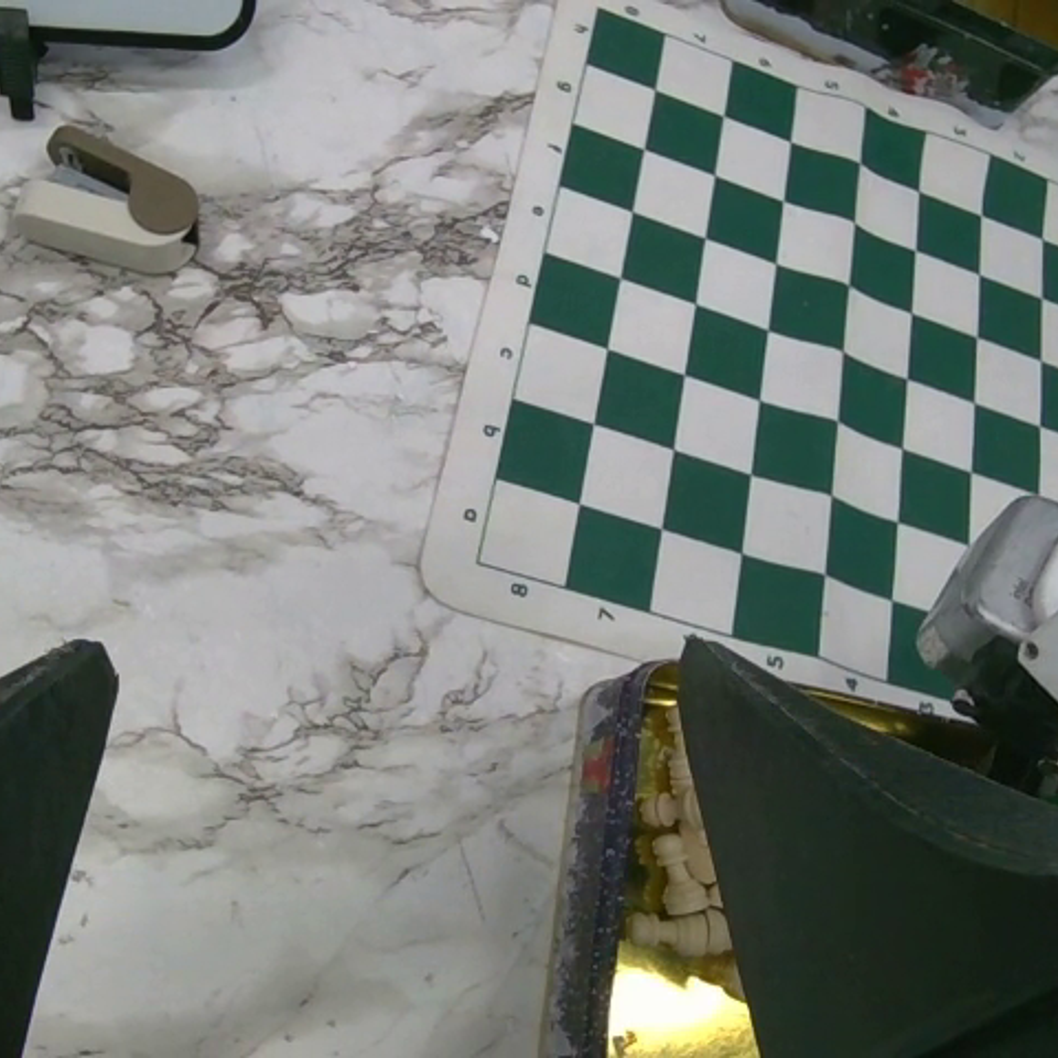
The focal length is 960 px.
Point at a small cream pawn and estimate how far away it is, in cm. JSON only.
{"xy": [686, 898], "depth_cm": 33.8}
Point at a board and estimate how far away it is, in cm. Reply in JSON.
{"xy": [810, 320], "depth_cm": 44.5}
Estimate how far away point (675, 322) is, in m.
0.43
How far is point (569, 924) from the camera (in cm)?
33.1
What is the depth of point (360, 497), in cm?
37.3
